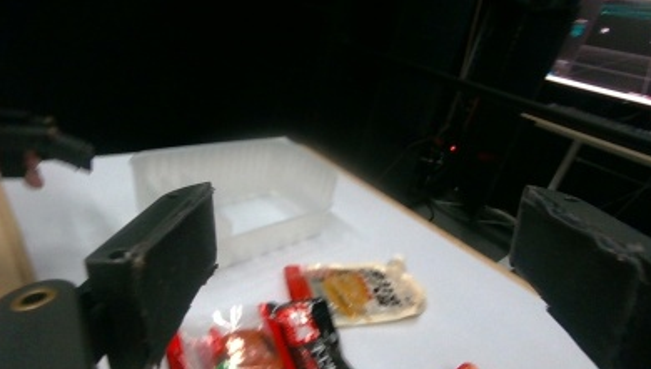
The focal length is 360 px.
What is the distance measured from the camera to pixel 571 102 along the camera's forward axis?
1440 millimetres

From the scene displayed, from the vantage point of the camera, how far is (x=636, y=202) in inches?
61.94

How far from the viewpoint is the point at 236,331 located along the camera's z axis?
320 millimetres

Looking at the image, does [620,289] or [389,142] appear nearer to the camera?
[620,289]

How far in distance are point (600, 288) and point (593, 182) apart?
6.531ft

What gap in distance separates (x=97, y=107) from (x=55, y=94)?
11.4 centimetres

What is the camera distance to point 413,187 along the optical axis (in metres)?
1.929

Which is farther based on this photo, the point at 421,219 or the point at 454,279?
the point at 421,219

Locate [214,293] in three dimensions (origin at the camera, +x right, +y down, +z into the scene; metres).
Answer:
(-0.116, 0.114, 0.380)

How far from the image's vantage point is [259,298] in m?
0.389

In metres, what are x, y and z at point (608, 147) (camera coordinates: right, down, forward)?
(0.824, -0.107, 1.047)

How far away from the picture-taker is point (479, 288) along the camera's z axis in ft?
1.597

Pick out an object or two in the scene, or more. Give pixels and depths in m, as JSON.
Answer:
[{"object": "lit monitor", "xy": [633, 49], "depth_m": 1.288}]

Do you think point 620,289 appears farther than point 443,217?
No

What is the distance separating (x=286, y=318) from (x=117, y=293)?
31.1 centimetres

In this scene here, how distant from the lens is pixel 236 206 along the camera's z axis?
0.538m

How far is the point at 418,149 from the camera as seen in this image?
5.645 ft

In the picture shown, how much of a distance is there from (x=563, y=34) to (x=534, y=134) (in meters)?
0.627
